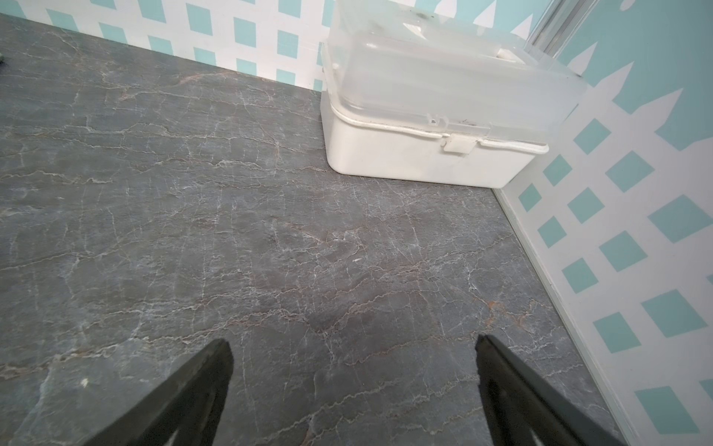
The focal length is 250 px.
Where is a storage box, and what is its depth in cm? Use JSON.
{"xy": [446, 103], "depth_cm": 23.8}
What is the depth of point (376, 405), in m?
0.157
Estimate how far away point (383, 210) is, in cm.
26.6
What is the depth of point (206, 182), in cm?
23.1
